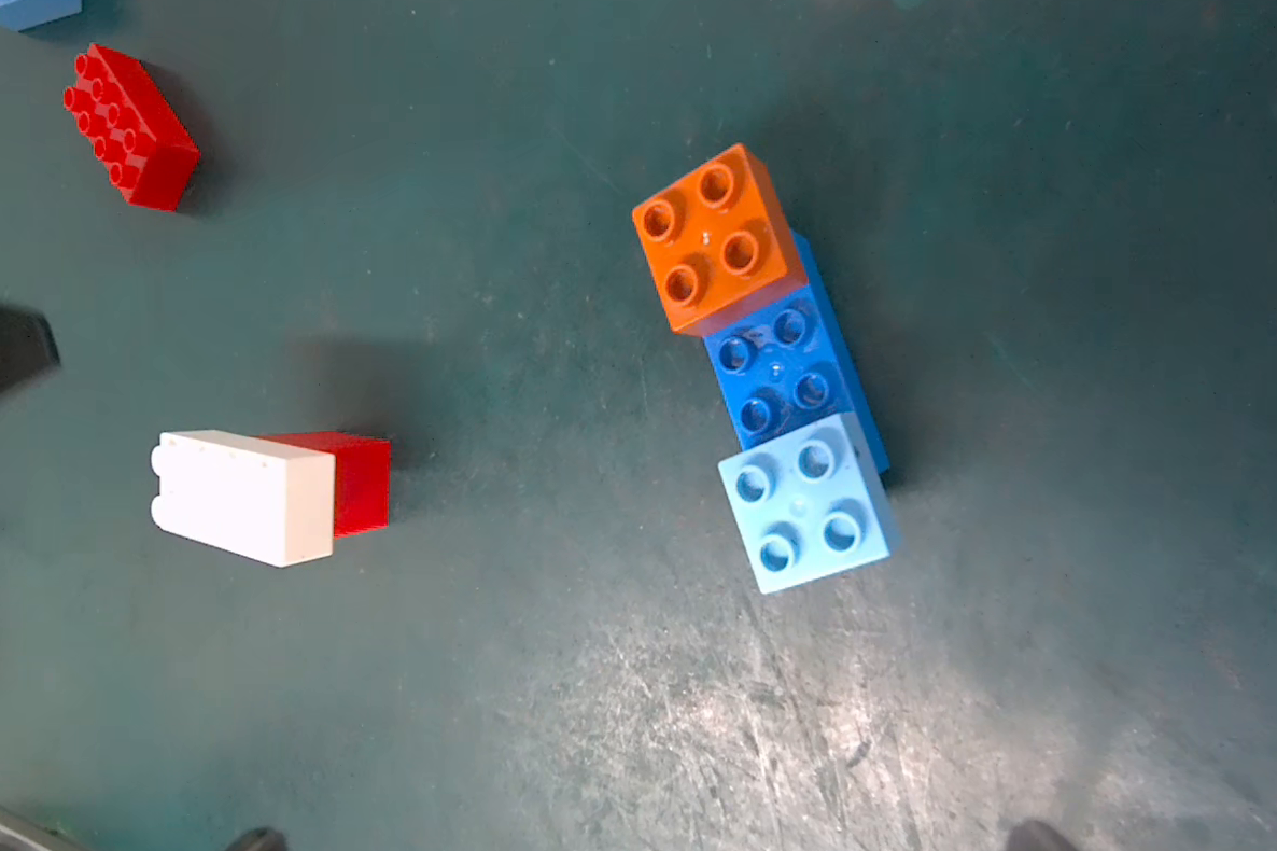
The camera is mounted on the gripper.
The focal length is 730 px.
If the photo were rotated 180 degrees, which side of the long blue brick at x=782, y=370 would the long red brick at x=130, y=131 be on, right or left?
right
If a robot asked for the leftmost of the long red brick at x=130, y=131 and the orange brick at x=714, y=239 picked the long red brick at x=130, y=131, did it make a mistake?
no
